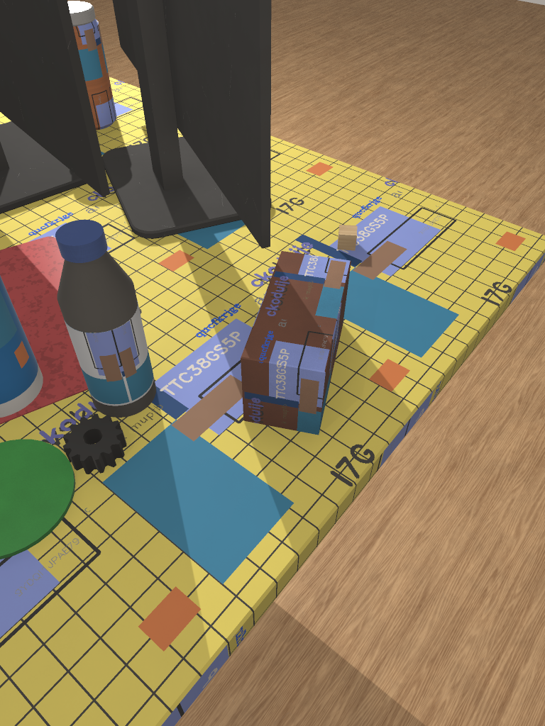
Q1. Measure the straight-line distance from the spot at pixel (x=458, y=426) to the bottle seen at (x=103, y=322). Measure in inches. Round it. Write numbers in words.
A1. forty-three inches

Q2. The bottle seen at (x=103, y=322): more than 7 inches from the lens or not? Answer yes or no.
A2. yes

Q3. What's the camera-distance offset of the monitor seen at (x=211, y=108) beyond the box seen at (x=295, y=342), in inches? Round it. Write numbers in words.
A3. four inches

Q4. For this image, determine the depth of the spot at pixel (x=46, y=516). Measure in inches. Round it. Write numbers in words.
A4. fifteen inches

